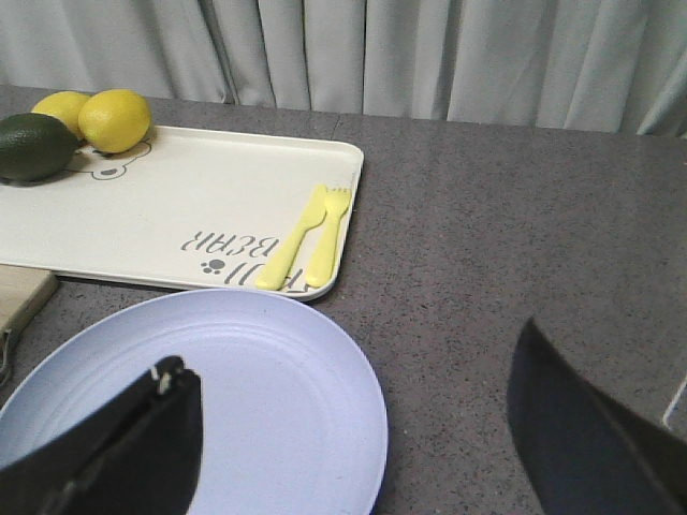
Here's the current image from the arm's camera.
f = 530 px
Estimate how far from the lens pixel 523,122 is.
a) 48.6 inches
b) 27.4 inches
b
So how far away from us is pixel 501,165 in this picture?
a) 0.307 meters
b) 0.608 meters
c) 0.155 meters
b
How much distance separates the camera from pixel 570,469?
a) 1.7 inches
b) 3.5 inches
b
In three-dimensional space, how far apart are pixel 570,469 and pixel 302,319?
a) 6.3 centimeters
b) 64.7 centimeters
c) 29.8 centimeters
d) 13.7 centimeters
c
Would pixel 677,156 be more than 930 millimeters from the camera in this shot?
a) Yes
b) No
b
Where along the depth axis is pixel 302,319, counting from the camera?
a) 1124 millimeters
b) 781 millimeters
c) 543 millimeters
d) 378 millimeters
d
